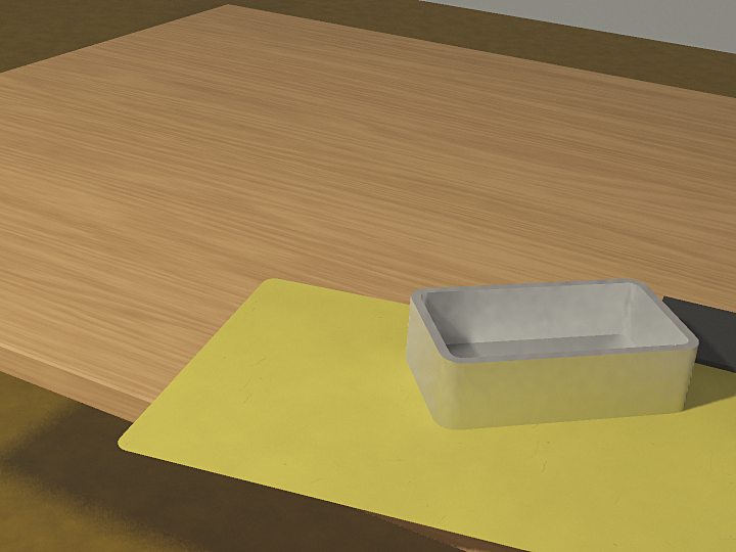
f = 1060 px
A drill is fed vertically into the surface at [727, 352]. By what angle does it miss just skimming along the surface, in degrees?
90
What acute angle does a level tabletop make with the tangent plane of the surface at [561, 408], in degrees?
90
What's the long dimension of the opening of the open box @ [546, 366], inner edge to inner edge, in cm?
20
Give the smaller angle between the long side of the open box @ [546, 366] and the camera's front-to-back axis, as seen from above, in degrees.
77
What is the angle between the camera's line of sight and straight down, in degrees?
63
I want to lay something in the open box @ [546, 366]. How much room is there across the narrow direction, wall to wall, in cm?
11
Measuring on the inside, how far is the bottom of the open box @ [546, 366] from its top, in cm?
5
